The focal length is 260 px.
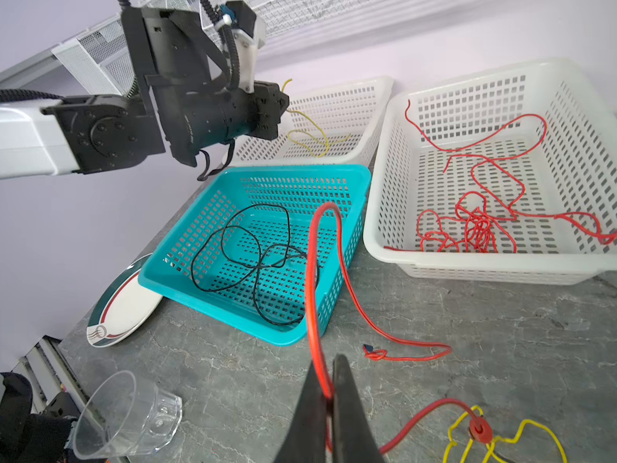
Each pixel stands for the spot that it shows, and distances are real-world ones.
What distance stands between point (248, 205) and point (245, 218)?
0.095ft

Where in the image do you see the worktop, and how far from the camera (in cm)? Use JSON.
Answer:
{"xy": [514, 340], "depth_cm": 27.3}

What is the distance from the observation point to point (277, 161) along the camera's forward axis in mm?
496

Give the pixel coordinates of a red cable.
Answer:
(308,288)

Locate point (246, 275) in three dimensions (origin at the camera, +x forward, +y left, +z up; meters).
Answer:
(0.488, 0.111, -0.074)

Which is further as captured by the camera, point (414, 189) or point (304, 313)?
point (414, 189)

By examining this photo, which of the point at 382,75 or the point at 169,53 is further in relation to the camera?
the point at 382,75

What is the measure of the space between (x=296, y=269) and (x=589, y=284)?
15.06 inches

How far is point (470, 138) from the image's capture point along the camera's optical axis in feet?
1.50

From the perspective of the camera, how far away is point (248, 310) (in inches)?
17.62

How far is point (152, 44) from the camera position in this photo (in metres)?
0.25

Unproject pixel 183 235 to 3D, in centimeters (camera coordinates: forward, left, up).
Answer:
(50.6, 23.2, -0.5)

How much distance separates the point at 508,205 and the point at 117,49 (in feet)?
2.91

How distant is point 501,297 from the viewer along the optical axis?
30.2 cm

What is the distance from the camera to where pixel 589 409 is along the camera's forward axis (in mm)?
223

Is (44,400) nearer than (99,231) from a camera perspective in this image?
Yes

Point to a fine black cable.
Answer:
(261,266)

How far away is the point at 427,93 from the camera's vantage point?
0.44 metres

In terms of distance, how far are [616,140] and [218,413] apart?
560 millimetres

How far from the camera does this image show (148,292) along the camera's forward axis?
23.03 inches
